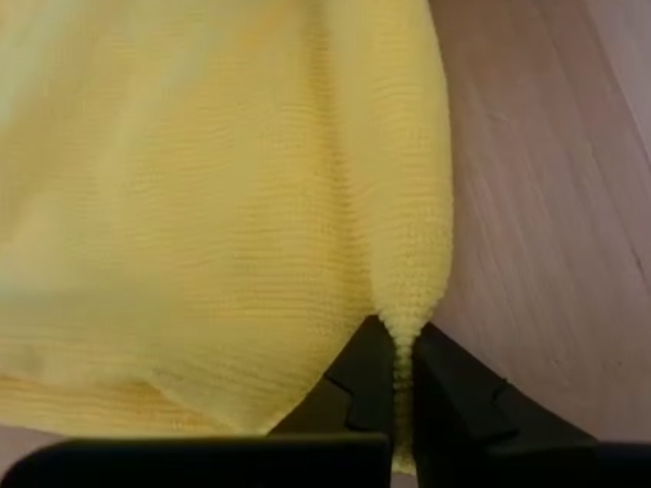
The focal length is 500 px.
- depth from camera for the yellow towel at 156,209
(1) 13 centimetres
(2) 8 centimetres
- (1) 13 centimetres
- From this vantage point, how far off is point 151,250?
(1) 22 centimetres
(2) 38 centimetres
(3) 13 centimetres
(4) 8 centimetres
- (3) 13 centimetres
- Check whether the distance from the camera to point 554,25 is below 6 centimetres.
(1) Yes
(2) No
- (2) No
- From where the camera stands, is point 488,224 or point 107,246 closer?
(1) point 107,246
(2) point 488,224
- (2) point 488,224
